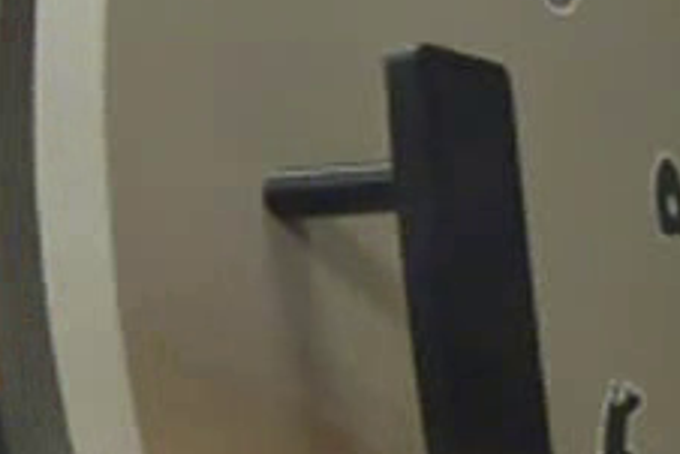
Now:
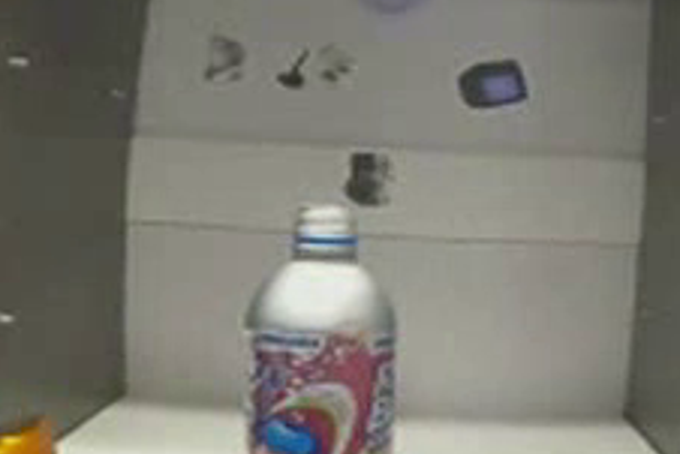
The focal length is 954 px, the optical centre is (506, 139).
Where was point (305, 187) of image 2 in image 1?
hidden
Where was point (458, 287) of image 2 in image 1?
hidden
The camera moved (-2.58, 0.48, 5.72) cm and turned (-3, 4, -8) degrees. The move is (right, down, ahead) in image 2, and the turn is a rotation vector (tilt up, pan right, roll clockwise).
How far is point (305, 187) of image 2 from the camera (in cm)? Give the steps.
Same point in image 1: hidden, so can't triangulate
Estimated depth: about 57.8 cm
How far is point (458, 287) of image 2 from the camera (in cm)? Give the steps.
Same point in image 1: hidden, so can't triangulate
Estimated depth: about 58.3 cm
